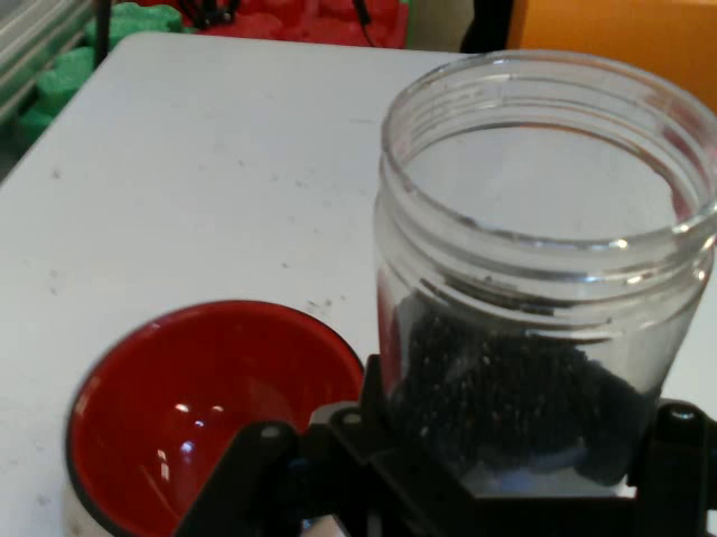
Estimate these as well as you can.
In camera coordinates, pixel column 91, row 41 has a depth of 94.2 centimetres.
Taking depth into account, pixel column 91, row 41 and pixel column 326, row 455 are 95.1 centimetres apart.
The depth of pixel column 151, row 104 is 69.5 centimetres.
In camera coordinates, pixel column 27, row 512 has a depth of 37.0 centimetres.
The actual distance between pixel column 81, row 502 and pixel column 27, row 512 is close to 8.3 centimetres.
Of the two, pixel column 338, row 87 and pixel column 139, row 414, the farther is pixel column 338, row 87.
